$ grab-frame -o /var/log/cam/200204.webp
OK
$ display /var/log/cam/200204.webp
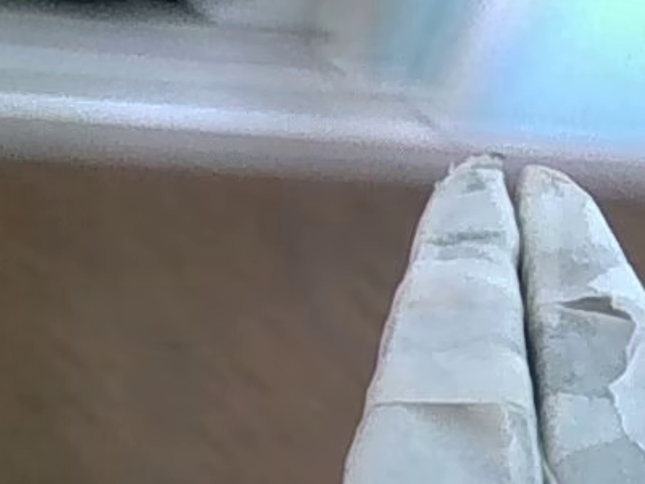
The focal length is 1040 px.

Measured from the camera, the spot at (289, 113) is 0.866 m away.
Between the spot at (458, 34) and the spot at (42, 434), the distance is 0.458 m.
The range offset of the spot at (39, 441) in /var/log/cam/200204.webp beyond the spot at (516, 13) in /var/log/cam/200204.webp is 0.187 m.
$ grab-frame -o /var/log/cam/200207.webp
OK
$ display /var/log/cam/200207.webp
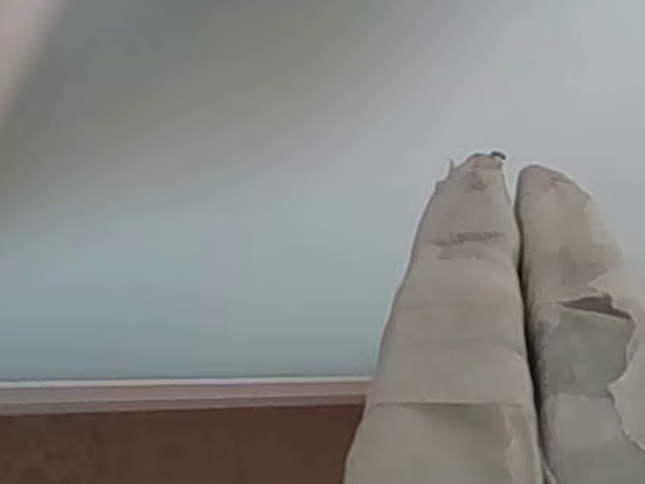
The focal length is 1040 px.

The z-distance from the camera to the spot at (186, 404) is 1.047 m.
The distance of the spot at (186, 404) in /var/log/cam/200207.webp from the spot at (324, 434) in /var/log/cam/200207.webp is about 0.166 m.
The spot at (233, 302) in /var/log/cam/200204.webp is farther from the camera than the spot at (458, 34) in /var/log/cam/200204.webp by 0.178 m.
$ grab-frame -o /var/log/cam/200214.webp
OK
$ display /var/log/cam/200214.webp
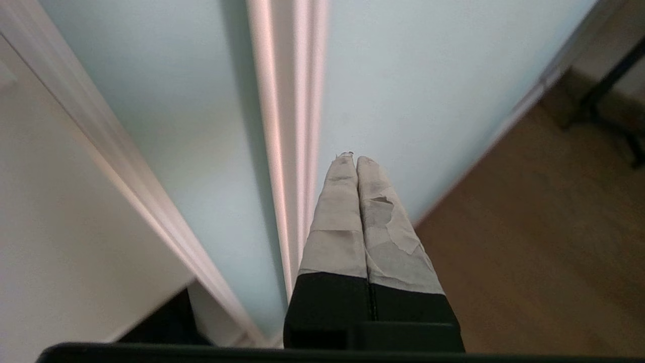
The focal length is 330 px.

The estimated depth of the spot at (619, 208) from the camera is 1.132 m.
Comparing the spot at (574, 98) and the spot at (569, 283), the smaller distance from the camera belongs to the spot at (569, 283).
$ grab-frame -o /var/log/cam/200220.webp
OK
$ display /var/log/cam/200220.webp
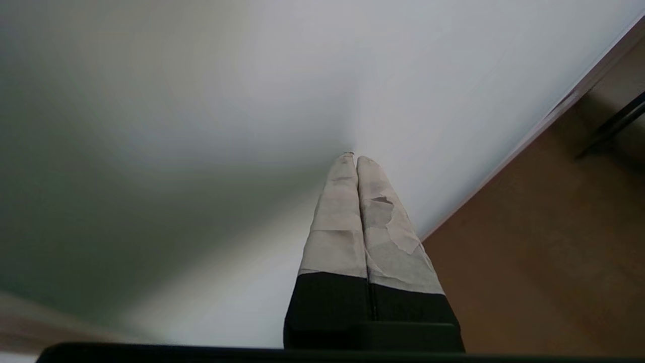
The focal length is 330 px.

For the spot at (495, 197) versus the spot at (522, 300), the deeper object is the spot at (495, 197).
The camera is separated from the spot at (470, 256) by 1.013 m.
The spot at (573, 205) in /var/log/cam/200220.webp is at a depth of 1.122 m.
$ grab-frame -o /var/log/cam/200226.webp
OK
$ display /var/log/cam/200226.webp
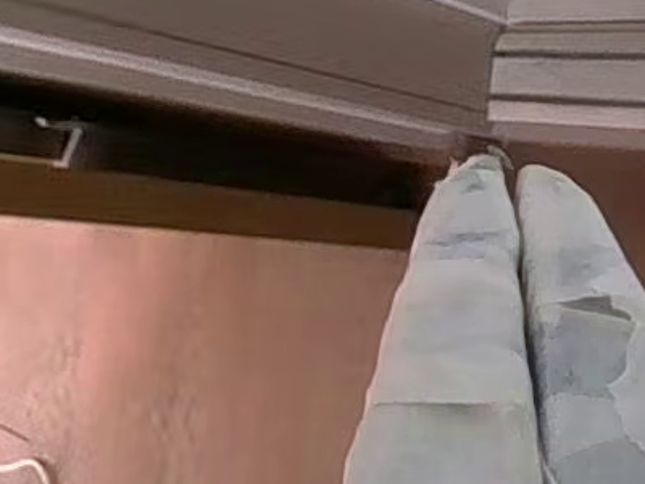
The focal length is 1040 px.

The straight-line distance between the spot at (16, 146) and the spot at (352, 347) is 0.516 m.
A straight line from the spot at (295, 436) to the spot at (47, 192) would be 0.532 m long.
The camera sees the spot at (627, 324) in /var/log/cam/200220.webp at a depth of 0.901 m.
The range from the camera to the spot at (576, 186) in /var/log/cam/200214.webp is 1.190 m.
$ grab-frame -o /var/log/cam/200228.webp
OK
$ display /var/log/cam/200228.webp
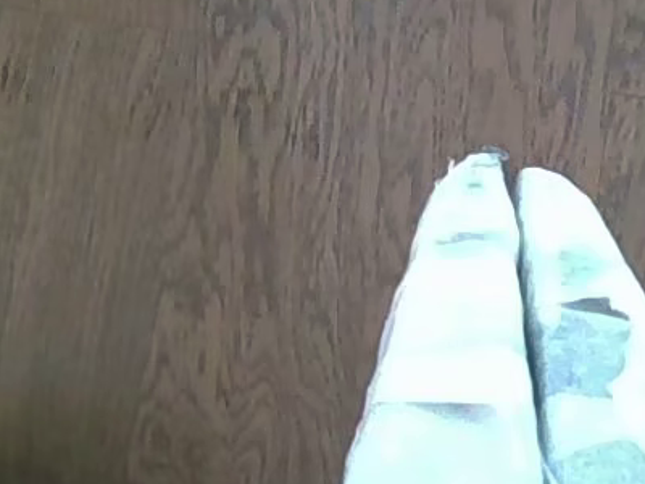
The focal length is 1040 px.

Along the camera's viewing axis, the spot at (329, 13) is 0.678 m out.
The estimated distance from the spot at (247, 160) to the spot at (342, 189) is 0.064 m.
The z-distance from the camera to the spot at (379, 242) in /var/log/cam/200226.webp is 1.123 m.
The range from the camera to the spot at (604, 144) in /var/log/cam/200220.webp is 1.271 m.
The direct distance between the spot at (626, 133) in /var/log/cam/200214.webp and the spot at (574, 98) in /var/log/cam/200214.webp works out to 0.274 m.
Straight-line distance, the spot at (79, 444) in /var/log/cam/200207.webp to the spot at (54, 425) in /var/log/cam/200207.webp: 0.030 m.
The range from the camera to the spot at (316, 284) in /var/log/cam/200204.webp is 0.908 m.
